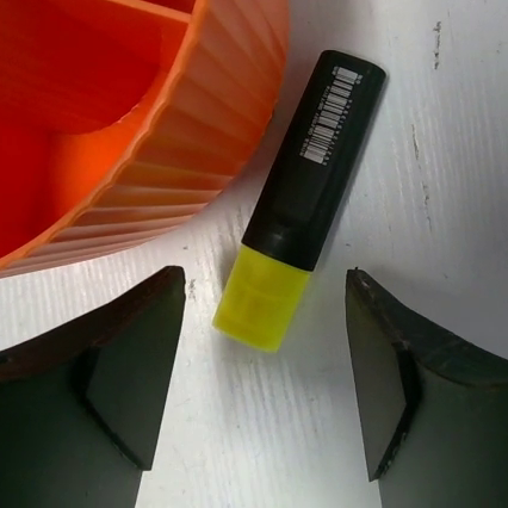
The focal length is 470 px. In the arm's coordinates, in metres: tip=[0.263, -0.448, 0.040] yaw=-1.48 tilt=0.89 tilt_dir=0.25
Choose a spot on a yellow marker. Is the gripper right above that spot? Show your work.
Yellow marker: at (307, 186)
Spot straight below the gripper: (270, 275)
Offset right in the picture ≈ 0.013 m
Offset up in the picture ≈ 0.030 m
Picture right, in the arm's axes = (cos(yaw), sin(yaw)) = (cos(-1.48), sin(-1.48)) = (0.091, -0.996)
Picture up, in the arm's axes = (-sin(yaw), cos(yaw)) = (0.996, 0.091)
Move = offset right × picture right + offset up × picture up = 0.013 × (0.091, -0.996) + 0.030 × (0.996, 0.091) = (0.031, -0.010) m
Goal = tip + move = (0.263, -0.448) + (0.031, -0.010) = (0.294, -0.458) m
Length of the move = √(0.031² + (-0.010)²) = 0.033 m
Lined up (within 0.02 m)? 0.033 ≥ 0.02, so no
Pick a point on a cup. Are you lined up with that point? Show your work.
Cup: at (205, 92)
Spot straight below the gripper: (270, 275)
Offset right in the picture ≈ 0.001 m
Offset up in the picture ≈ 0.045 m
Picture right, in the arm's axes = (cos(yaw), sin(yaw)) = (cos(-1.48), sin(-1.48)) = (0.091, -0.996)
Picture up, in the arm's axes = (-sin(yaw), cos(yaw)) = (0.996, 0.091)
Move = offset right × picture right + offset up × picture up = 0.001 × (0.091, -0.996) + 0.045 × (0.996, 0.091) = (0.045, 0.003) m
Goal = tip + move = (0.263, -0.448) + (0.045, 0.003) = (0.308, -0.445) m
Length of the move = √(0.045² + 0.003²) = 0.045 m
Lined up (within 0.02 m)? 0.045 ≥ 0.02, so no
